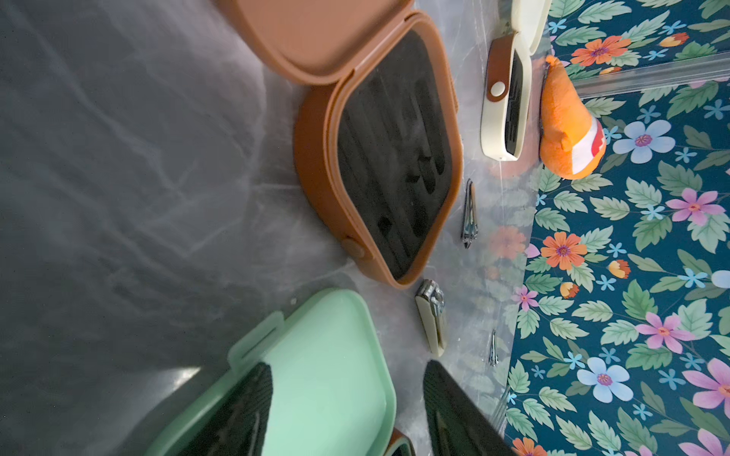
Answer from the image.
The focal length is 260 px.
> How much does the wrist need to advance for the fingertips to be even with the cream-handled clipper located at x=432, y=316?
8.8 cm.
> Which way should the end effector shift to line up with the cream-handled clipper located at x=432, y=316, left or right?
Right.
